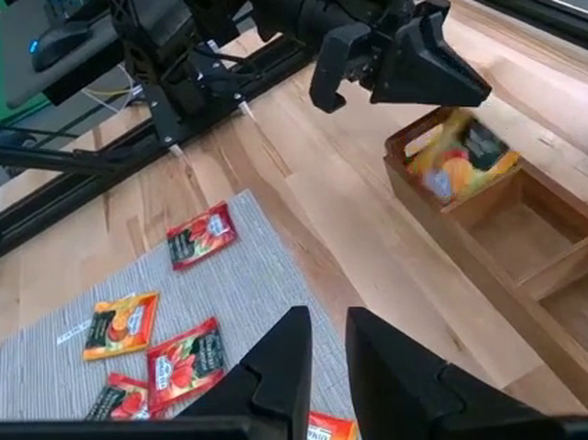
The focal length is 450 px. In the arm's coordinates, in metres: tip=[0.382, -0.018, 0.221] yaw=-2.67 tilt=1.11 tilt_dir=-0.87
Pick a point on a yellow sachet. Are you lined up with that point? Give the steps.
Yellow sachet: pixel (459, 153)
Going straight down, the gripper lands: below the picture
Offset right in the picture ~ 0.059 m
Offset up in the picture ~ 0.226 m
Picture right, in the arm's axes = (cos(yaw), sin(yaw)) = (cos(-2.67), sin(-2.67)) = (-0.891, -0.454)
Picture up, in the arm's axes = (-sin(yaw), cos(yaw)) = (0.454, -0.891)
Move = offset right * picture right + offset up * picture up = 0.059 * (-0.891, -0.454) + 0.226 * (0.454, -0.891) = (0.050, -0.228) m
New position = tip + move = (0.382, -0.018) + (0.050, -0.228) = (0.432, -0.246) m
Distance to move = sqrt(0.050**2 + (-0.228)**2) = 0.233 m
Lined up (within 0.02 m)? 0.233 >= 0.02, so no
